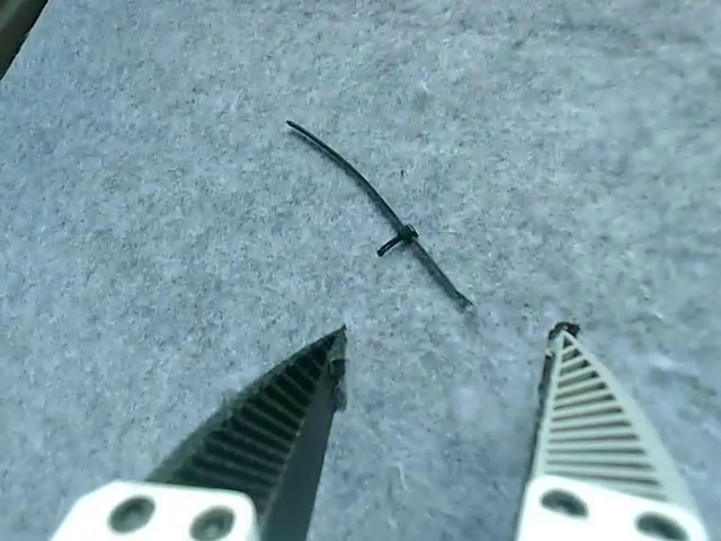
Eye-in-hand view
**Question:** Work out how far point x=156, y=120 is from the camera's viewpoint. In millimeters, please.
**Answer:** 246 millimeters

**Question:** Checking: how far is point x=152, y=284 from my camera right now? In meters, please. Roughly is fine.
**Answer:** 0.21 meters

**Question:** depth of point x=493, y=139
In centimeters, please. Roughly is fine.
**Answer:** 16 centimeters

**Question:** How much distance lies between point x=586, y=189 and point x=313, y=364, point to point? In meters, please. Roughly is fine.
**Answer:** 0.09 meters

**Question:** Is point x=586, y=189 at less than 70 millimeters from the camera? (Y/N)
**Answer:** N

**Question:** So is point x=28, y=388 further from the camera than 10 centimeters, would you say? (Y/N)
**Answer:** Y

